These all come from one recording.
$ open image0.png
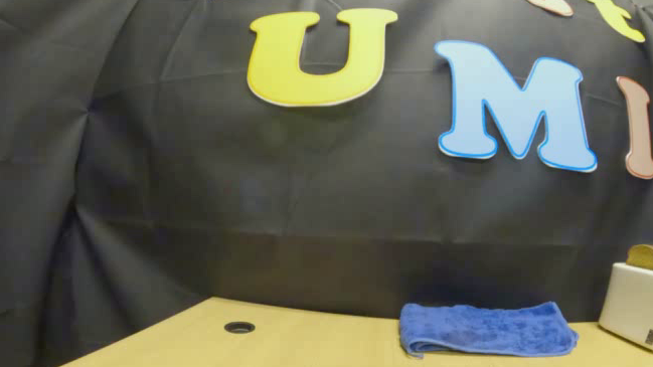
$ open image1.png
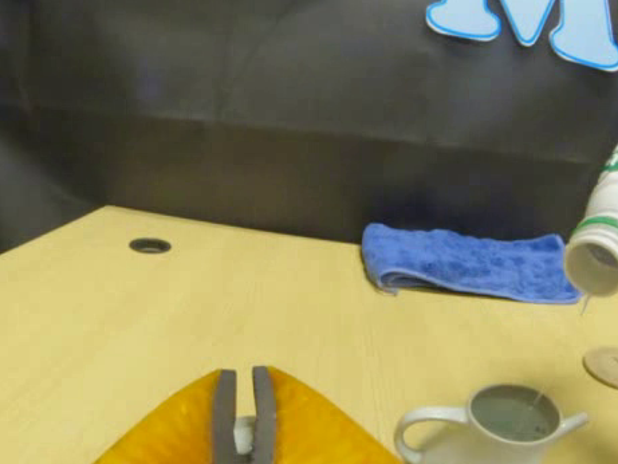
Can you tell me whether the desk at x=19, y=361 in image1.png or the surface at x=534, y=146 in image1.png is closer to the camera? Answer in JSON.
{"value": "desk at x=19, y=361 in image1.png"}
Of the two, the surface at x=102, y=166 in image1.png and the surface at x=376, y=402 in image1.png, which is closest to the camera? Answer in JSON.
{"value": "surface at x=376, y=402 in image1.png"}
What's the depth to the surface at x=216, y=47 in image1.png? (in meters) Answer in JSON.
{"value_m": 0.571}
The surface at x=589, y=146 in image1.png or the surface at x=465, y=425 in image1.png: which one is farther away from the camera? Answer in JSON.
{"value": "surface at x=589, y=146 in image1.png"}
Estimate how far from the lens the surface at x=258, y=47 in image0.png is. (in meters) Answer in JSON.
{"value_m": 0.716}
